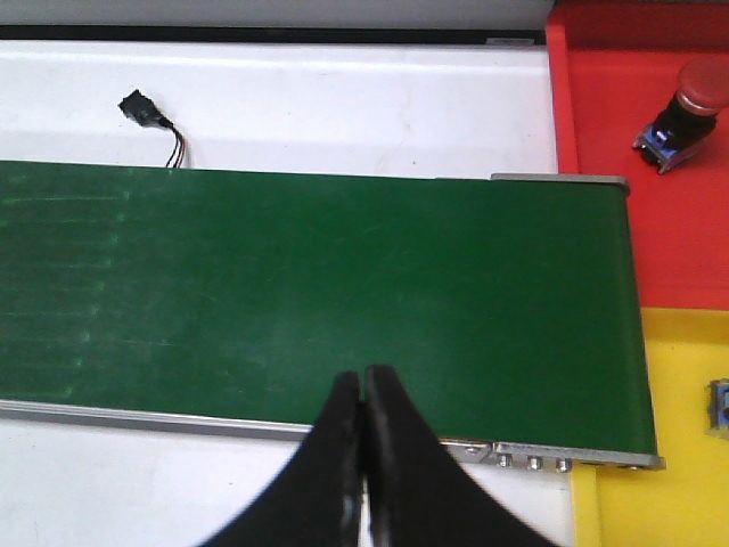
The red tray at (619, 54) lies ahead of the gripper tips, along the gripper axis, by 372 millimetres.
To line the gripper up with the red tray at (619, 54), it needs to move 203 millimetres right.
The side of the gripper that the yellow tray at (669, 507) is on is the right.
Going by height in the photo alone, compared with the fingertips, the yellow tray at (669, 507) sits lower.
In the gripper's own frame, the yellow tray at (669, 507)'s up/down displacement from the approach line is 163 millimetres down.
